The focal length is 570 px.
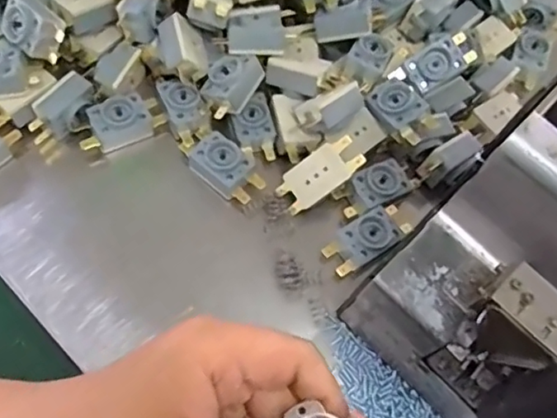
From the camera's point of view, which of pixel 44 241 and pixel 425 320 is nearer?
pixel 425 320

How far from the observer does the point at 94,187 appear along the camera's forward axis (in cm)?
37.0

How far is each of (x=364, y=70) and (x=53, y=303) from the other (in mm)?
249

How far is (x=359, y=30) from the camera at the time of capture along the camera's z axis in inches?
15.19

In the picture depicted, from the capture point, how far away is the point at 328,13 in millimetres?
388

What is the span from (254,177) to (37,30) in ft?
0.528

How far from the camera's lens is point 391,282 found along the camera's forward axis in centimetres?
27.3

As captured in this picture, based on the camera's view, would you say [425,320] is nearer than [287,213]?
Yes

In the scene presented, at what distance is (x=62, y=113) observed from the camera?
13.85 inches

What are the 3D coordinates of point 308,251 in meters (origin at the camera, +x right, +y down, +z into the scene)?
(0.019, 0.027, 0.358)

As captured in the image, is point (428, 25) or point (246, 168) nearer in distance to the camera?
point (246, 168)

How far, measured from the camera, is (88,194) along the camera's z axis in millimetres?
366

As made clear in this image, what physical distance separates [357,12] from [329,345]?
21.8 cm

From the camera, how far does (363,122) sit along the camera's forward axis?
381 mm

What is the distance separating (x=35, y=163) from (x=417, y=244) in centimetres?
25.1

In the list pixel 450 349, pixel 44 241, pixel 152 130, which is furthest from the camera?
pixel 152 130

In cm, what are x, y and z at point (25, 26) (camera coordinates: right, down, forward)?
(-15.5, -11.1, 34.2)

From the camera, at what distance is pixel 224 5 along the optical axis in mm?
368

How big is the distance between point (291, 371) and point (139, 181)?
20.2 centimetres

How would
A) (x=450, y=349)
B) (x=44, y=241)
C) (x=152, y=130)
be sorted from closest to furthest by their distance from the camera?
(x=450, y=349) < (x=44, y=241) < (x=152, y=130)

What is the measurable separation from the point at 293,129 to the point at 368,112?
0.052 m

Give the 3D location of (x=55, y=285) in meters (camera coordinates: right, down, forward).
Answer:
(-0.131, 0.045, 0.330)

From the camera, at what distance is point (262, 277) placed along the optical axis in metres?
0.350
